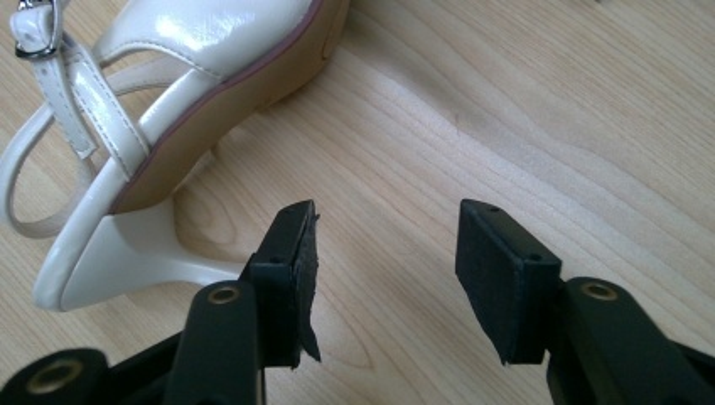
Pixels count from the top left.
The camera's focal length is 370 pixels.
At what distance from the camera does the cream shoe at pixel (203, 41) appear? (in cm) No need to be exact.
10 cm
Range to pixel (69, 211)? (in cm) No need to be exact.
16 cm
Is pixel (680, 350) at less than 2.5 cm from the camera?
no
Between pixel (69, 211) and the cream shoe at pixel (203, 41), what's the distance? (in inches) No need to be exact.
4 in
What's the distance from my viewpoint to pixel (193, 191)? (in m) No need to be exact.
0.16 m
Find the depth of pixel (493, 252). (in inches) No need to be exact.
3 in
